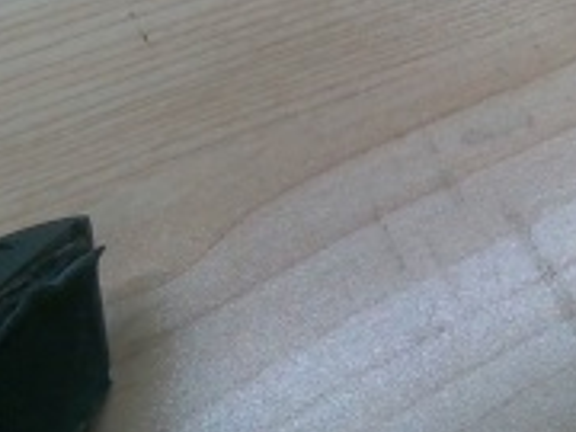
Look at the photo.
Q: camera to the surface at (321,264) distance pls
Roughly is fine. Say it as you would aloud.
A: one hundred five millimetres
Q: How far away does the surface at (334,200) sit from the point where this was shot? Roughly is fine. Say it as you would aloud.
A: one hundred nine millimetres
Q: Judging from the image, how far is the surface at (321,264) from the surface at (481,126)? Roughly is fine. Say it as you would aloud.
A: thirty-five millimetres
